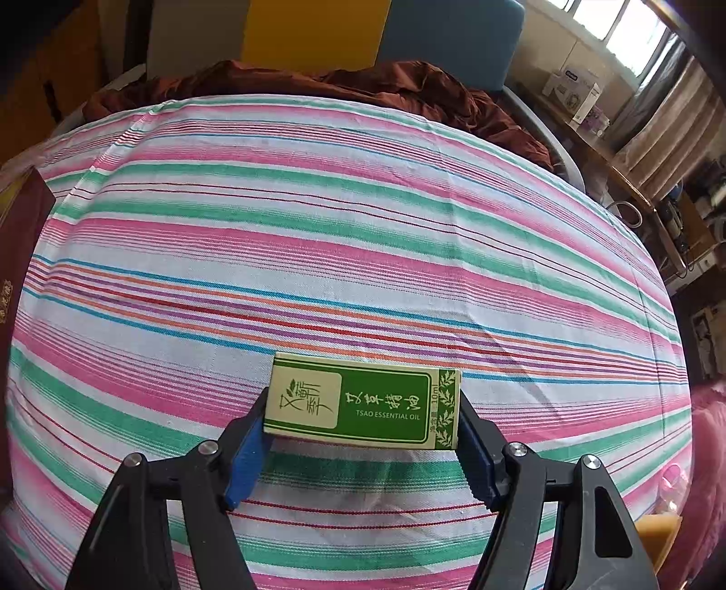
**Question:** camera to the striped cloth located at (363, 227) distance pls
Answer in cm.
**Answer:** That's 17 centimetres.

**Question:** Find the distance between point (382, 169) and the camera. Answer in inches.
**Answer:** It's roughly 8 inches from the lens.

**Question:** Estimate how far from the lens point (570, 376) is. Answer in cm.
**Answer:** 16 centimetres or so.

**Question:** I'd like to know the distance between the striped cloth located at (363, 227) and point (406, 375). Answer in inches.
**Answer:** I'd say 4 inches.

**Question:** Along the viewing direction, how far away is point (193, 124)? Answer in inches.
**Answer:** It's 7 inches away.

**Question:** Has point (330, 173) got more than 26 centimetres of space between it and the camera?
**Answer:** No

